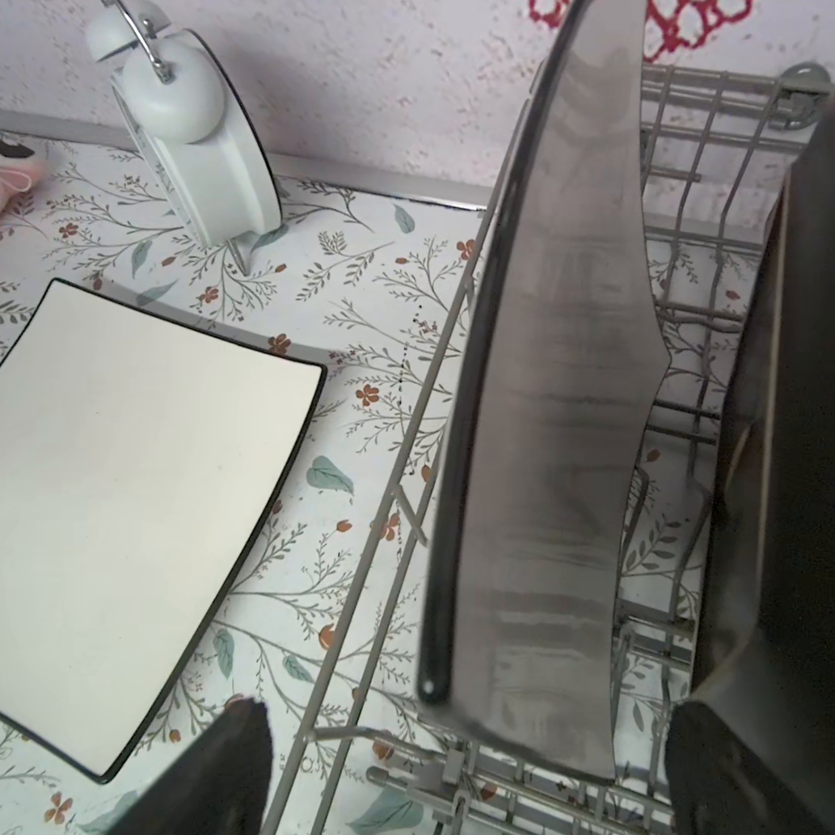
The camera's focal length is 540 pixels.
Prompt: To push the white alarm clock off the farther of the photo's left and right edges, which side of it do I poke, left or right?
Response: left

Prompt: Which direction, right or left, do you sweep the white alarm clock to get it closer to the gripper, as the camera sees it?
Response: right

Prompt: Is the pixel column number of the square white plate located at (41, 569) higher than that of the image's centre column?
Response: no

